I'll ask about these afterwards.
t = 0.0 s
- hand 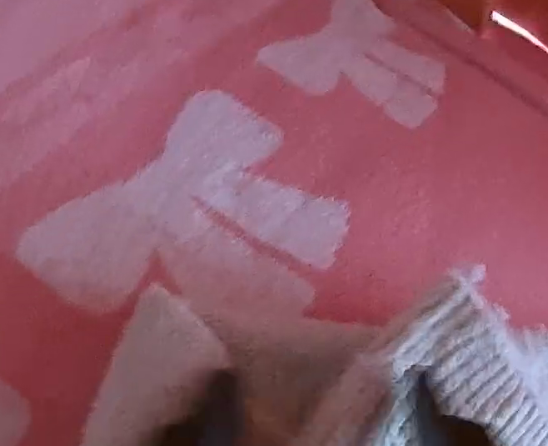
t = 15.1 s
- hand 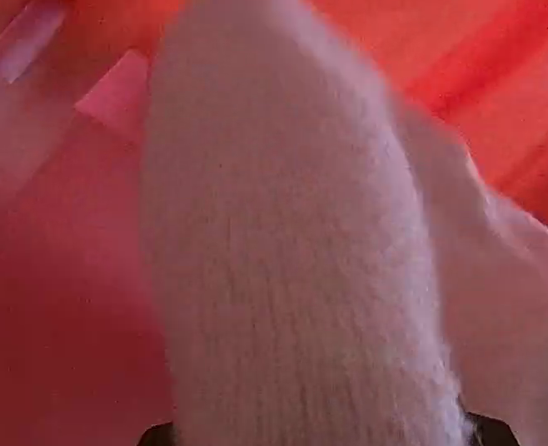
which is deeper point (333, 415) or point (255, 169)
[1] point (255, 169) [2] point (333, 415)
1
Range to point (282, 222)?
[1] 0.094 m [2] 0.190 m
1
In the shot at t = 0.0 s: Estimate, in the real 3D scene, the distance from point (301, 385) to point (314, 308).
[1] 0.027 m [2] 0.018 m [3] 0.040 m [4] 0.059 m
3
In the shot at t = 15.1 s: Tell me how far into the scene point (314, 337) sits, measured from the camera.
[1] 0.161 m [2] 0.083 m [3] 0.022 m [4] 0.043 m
2
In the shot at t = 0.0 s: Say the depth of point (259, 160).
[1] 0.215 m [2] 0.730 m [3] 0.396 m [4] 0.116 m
1
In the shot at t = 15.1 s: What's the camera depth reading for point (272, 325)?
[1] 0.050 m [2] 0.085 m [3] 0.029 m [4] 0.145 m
2
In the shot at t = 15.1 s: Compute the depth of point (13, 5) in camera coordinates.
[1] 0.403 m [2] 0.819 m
1
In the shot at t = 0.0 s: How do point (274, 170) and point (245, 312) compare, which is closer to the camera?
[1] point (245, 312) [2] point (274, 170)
1
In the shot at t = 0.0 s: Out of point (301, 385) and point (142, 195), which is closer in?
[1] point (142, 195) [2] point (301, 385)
2
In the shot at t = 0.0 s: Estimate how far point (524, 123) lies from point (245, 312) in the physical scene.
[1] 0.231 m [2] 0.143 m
1
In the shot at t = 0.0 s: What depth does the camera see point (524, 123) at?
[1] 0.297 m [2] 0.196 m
1
